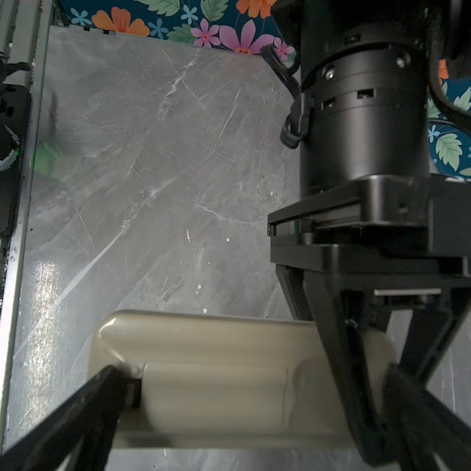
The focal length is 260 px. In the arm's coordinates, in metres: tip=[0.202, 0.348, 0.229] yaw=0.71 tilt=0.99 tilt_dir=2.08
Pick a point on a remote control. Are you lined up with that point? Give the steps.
Remote control: at (203, 346)
Spot straight below the gripper: (241, 377)
Gap right in the picture ≈ -0.015 m
Gap up in the picture ≈ 0.010 m
Picture right, in the arm's axes = (cos(yaw), sin(yaw)) = (cos(0.71), sin(0.71)) = (0.758, 0.652)
Picture up, in the arm's axes = (-sin(yaw), cos(yaw)) = (-0.652, 0.758)
Move = gap right * picture right + gap up * picture up = -0.015 * (0.758, 0.652) + 0.010 * (-0.652, 0.758) = (-0.018, -0.002) m
Target = tip + move = (0.202, 0.348) + (-0.018, -0.002) = (0.184, 0.346) m
Distance to move = sqrt((-0.018)^2 + (-0.002)^2) = 0.018 m
Lined up (within 0.02 m)? 0.018 < 0.02, so yes
